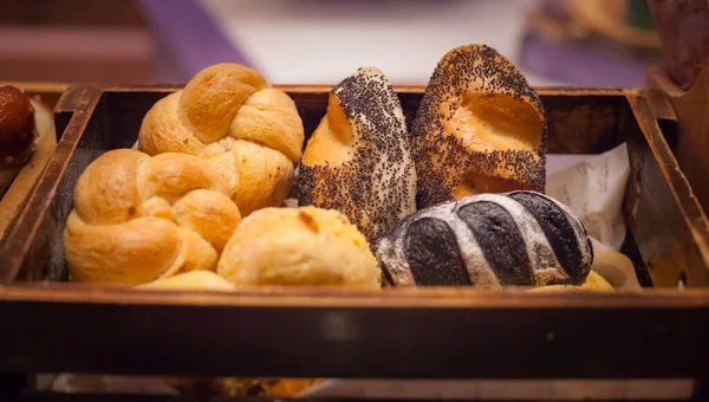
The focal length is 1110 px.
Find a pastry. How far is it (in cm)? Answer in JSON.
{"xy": [488, 244], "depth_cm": 60.6}
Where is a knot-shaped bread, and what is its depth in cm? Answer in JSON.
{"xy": [147, 218], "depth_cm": 60.2}
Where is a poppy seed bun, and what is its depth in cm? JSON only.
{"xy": [360, 156], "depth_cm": 65.7}
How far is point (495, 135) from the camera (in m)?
0.683
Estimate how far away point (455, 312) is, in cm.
54.2
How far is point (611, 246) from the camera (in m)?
0.709
